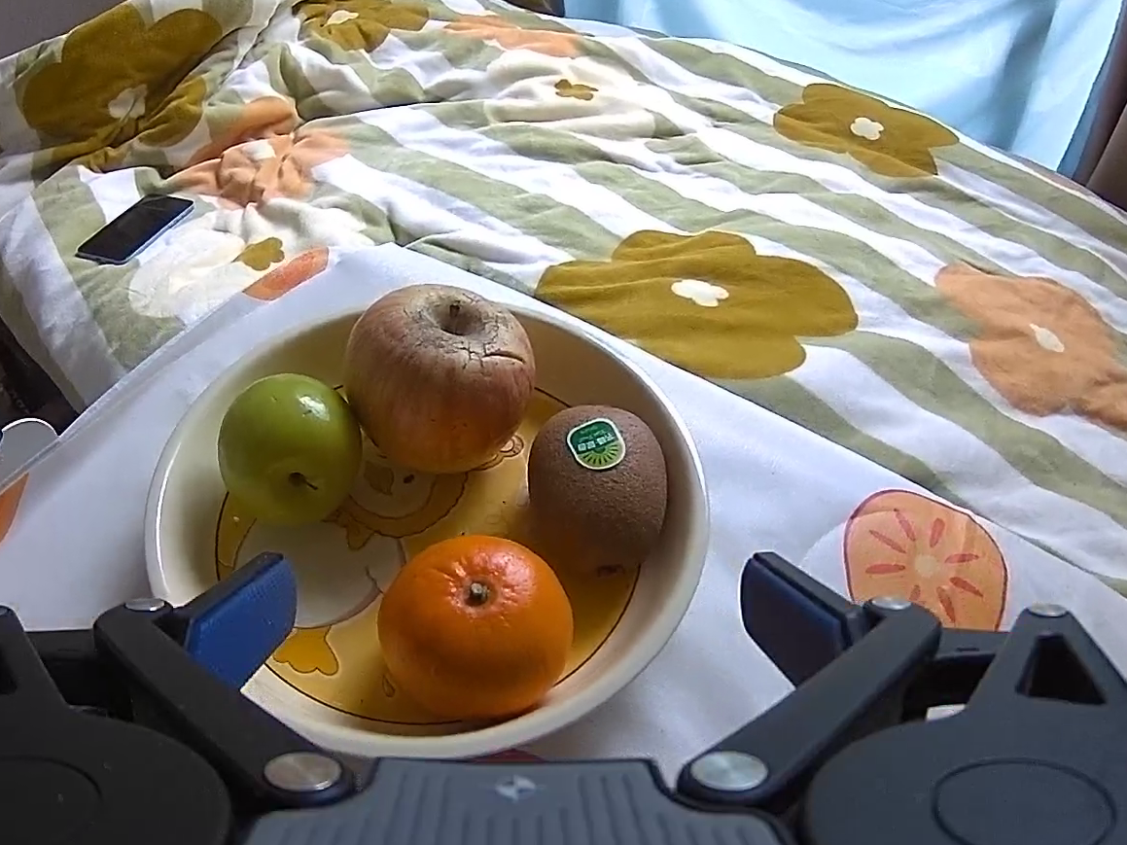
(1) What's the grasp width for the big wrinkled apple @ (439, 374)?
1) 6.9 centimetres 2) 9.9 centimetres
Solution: 1) 6.9 centimetres
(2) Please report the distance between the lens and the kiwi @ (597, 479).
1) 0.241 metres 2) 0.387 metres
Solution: 1) 0.241 metres
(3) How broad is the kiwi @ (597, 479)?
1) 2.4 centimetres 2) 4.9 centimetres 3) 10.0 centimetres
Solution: 2) 4.9 centimetres
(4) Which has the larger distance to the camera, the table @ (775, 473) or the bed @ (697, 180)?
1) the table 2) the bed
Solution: 2) the bed
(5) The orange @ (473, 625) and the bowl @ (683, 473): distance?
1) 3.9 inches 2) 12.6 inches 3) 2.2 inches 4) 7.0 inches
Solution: 1) 3.9 inches
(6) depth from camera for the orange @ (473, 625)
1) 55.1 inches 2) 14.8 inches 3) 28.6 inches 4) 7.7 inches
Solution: 4) 7.7 inches
